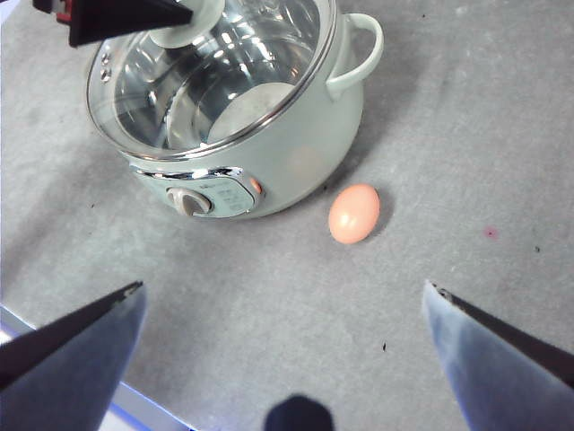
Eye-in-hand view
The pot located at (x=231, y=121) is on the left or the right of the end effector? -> left
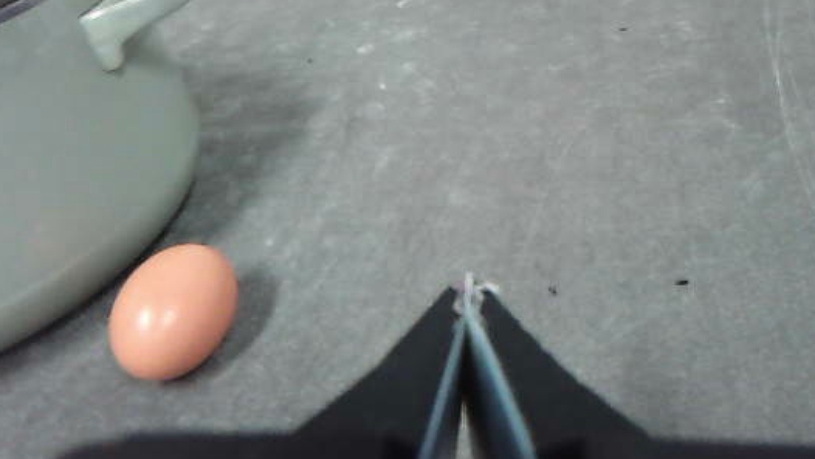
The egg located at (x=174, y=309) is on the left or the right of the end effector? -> left
